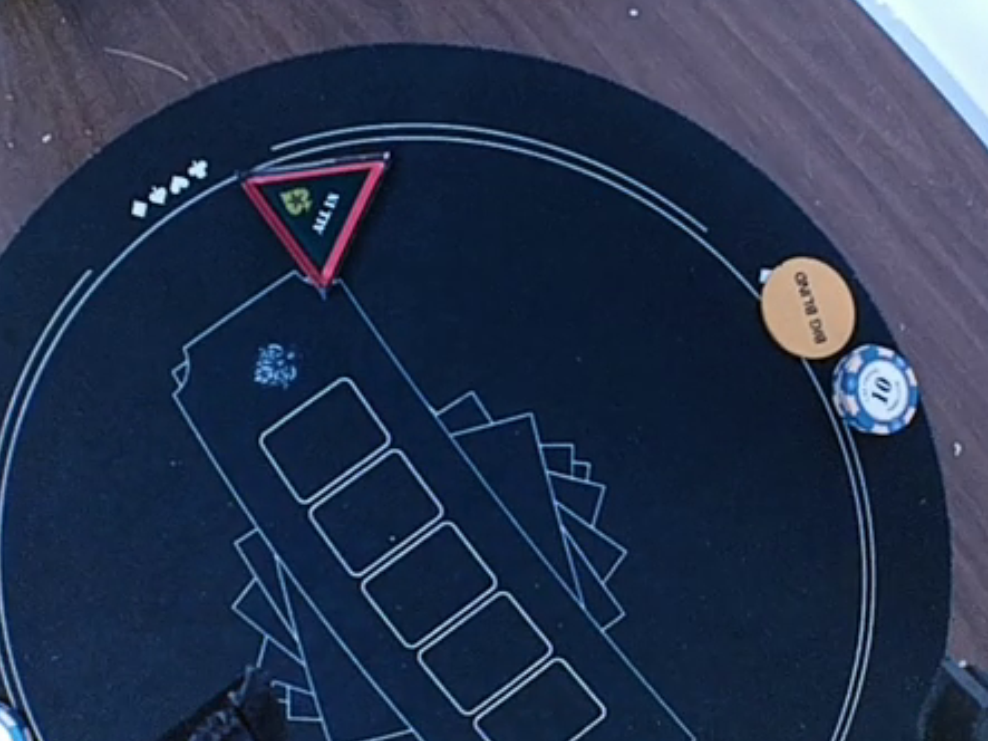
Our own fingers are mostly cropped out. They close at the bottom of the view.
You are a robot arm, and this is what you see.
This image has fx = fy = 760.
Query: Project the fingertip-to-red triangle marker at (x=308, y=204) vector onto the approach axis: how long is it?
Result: 0.237m
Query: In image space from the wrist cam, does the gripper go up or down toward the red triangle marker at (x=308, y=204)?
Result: up
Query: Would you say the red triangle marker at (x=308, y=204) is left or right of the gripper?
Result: left
